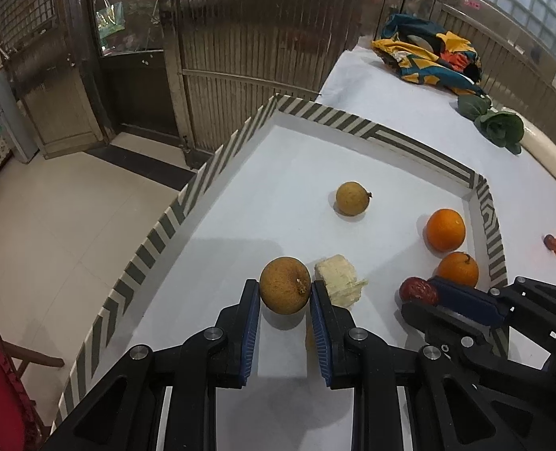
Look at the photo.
The range from the camera to the surface at column 381, row 190 is 19.5 cm.
The depth of the surface at column 82, row 247 is 95.6 cm.
Of the surface at column 134, row 297 and the surface at column 227, row 133, the one sitting further away is the surface at column 227, row 133.
